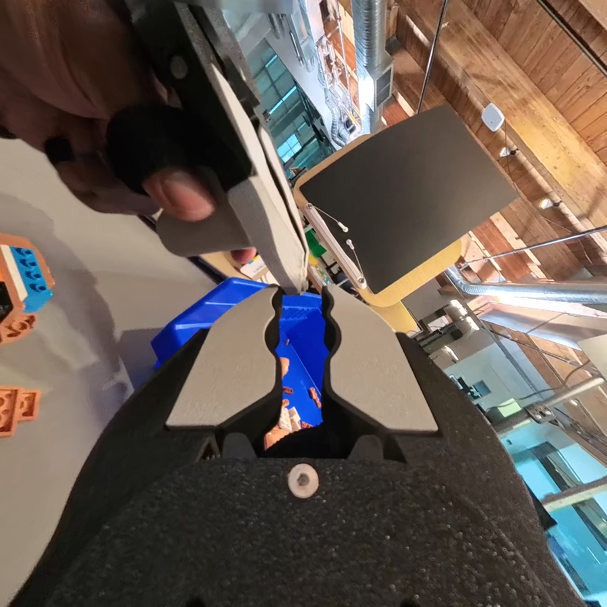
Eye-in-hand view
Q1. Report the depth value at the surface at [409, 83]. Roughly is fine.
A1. About 158 in.

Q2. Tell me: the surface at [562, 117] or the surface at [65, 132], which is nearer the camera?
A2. The surface at [65, 132].

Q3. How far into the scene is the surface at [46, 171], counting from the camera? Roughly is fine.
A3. About 9 in.

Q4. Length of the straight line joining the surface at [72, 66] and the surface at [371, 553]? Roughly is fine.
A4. About 6 in.

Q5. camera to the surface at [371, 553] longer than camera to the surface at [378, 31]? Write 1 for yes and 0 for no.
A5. 0

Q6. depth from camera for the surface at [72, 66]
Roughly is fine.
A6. About 4 in.

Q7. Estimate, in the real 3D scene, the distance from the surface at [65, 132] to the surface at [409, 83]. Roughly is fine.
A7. About 215 in.

